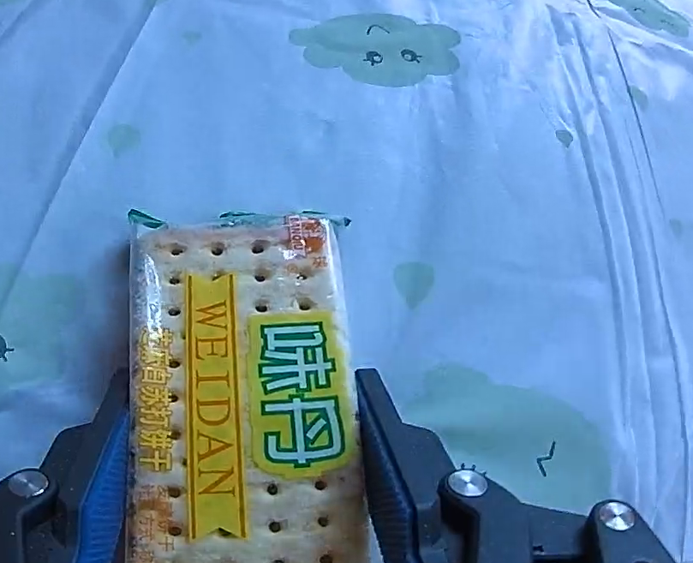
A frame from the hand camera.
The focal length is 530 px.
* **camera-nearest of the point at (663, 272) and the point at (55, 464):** the point at (55, 464)
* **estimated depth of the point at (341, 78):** 7 inches
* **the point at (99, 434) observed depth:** 3 inches
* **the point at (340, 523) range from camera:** 4 inches
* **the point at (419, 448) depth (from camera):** 4 inches
